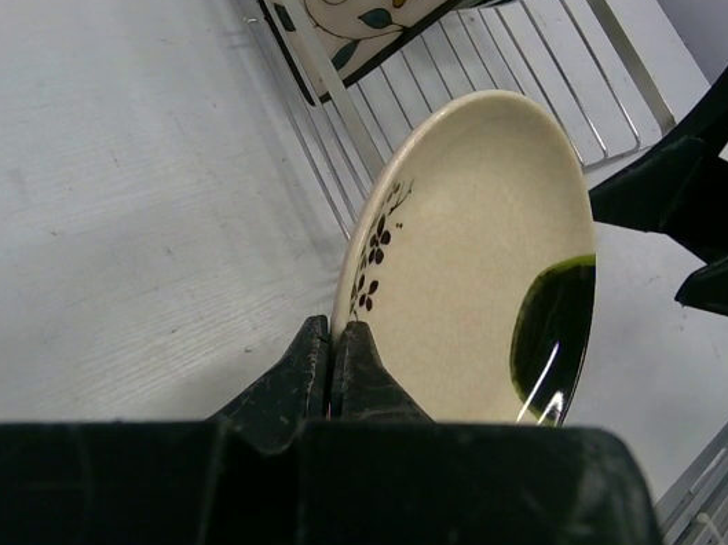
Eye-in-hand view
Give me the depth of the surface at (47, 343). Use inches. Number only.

11.7

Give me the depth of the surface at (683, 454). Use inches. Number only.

19.2

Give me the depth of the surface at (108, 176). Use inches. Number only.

13.4

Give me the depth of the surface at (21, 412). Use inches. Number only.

11.0

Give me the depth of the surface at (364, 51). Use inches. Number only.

14.3

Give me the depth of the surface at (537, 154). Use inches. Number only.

8.1

